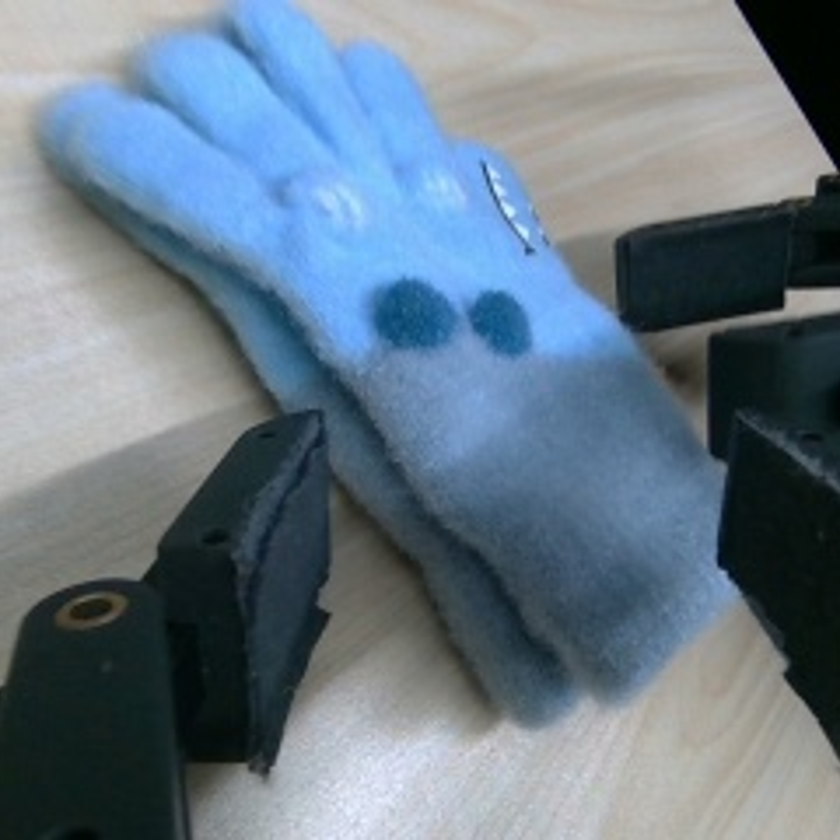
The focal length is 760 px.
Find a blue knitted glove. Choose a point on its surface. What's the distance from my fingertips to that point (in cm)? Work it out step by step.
Where the fingertips would meet: pixel (531, 463), depth ≈ 11.2 cm
Blue knitted glove: pixel (285, 159), depth ≈ 10.3 cm
Forward = object depth − fingertip depth = 10.3 − 11.2 = -0.9 cm
Right of the fingertips ≈ -3.4 cm
Down from the fingertips ≈ -4.2 cm
Distance = √(forward² + right² + down²) = √((-0.9)² + (-3.4)² + (-4.2)²) = 5.5 cm
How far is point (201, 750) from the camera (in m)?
0.066
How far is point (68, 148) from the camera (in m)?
0.109
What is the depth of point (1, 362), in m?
0.099
